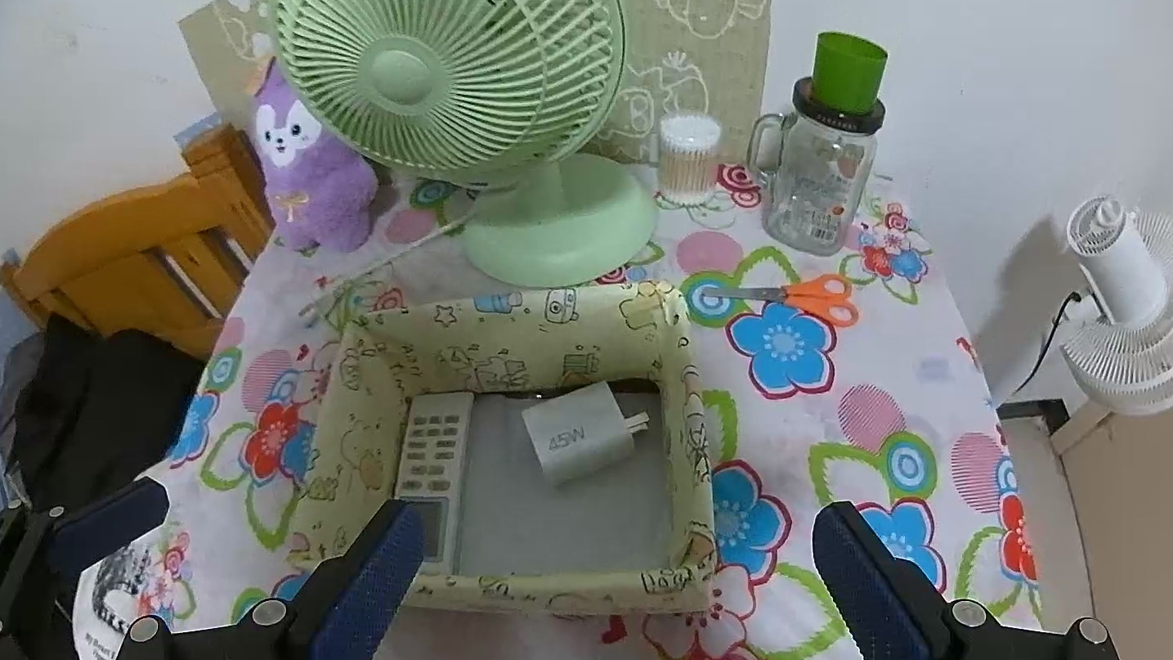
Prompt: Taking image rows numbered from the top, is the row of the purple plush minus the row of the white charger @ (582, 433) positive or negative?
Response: Negative.

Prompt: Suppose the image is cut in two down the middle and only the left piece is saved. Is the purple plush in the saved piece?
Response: Yes.

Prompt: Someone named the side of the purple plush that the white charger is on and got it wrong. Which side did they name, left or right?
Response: Left.

